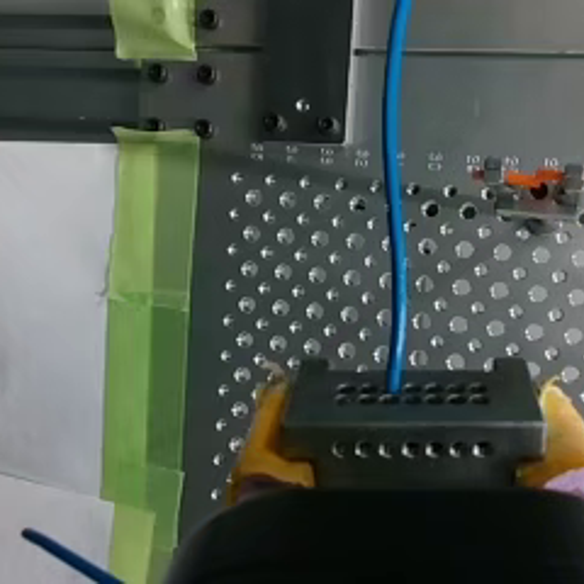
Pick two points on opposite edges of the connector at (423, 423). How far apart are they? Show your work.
Actual size ~ 4.1 cm
Edges: (283, 425), (543, 422)
Apparent size = sqrt((543 - 283)**2 + (425 - 422)**2) = 260 px
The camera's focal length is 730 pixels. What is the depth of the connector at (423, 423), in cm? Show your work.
Distance from the camera = focal length * actual size / apparent size = 730 * 4.1 / 260 = 11.5 cm
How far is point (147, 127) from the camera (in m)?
0.418
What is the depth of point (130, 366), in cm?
42.8
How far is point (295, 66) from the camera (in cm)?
39.6
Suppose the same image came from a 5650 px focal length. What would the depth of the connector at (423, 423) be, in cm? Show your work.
Distance from the camera = focal length * actual size / apparent size = 5650 * 4.1 / 260 = 89.1 cm
